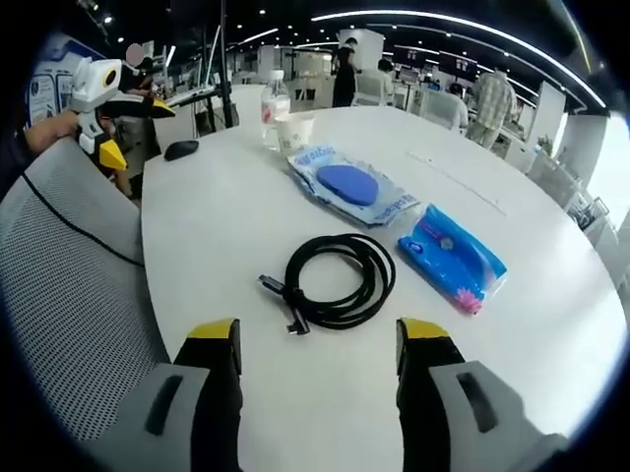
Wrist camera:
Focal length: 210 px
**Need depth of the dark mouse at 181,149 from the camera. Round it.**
Approx. 41 cm

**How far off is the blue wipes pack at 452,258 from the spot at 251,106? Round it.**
Approx. 210 cm

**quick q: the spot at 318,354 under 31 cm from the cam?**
Yes

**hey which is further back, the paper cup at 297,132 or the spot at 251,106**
The spot at 251,106

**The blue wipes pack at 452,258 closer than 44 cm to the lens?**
Yes

